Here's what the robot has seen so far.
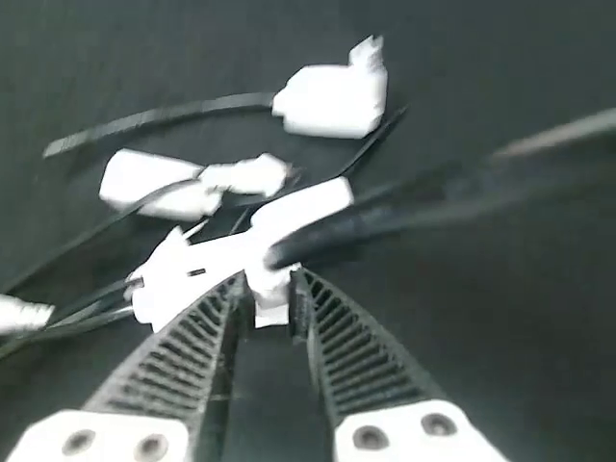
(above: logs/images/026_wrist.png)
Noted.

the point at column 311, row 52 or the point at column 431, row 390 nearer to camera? the point at column 431, row 390
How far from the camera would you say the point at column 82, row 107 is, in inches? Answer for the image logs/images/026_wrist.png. approximately 10.3 inches
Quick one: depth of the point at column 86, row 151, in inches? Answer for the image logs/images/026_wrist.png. approximately 10.0 inches
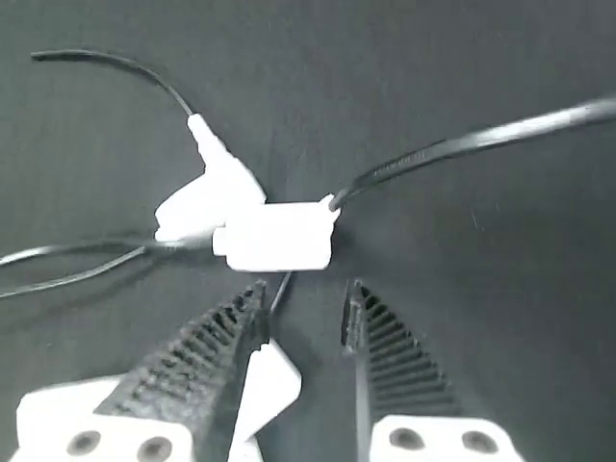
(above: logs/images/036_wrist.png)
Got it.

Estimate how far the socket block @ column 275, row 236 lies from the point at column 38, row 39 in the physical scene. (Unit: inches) approximately 7.7 inches
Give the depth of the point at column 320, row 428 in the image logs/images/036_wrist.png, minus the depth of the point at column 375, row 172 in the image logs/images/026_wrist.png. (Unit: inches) -1.5 inches
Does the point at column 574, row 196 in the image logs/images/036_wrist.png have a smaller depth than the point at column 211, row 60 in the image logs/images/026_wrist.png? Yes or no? yes
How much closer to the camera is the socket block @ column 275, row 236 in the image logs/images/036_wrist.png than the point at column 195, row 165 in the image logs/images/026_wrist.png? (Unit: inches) 2.2 inches
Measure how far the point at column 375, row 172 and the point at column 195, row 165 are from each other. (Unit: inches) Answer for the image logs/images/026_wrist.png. approximately 4.1 inches
